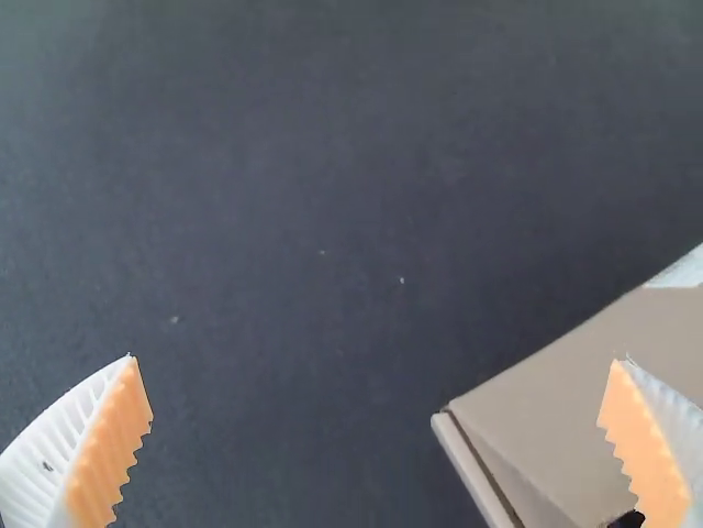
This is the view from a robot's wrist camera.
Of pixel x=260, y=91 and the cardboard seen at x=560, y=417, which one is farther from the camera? Pixel x=260, y=91 is the farther one.
